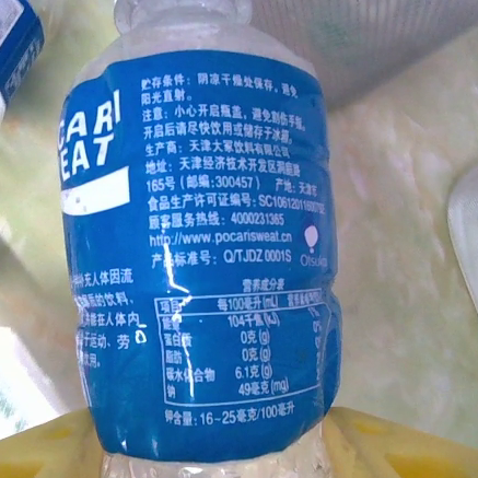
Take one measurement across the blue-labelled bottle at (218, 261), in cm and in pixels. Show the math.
Physical size ~ 5.0 cm
Edge pixels: (69, 270), (336, 255)
Size in the image = sqrt((336 - 69)**2 + (270 - 255)**2) = 267 px
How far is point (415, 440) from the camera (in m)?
0.073
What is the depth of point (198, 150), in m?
0.067
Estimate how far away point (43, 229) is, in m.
0.219
